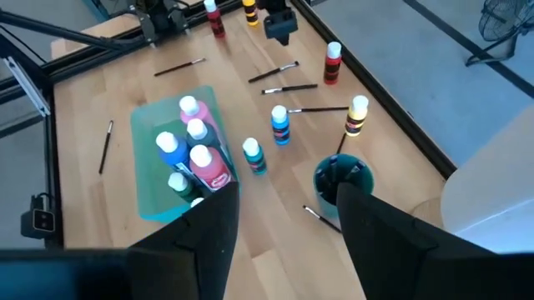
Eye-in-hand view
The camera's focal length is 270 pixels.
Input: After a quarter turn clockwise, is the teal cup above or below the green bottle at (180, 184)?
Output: below
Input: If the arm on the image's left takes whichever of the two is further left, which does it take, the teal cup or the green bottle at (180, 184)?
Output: the green bottle
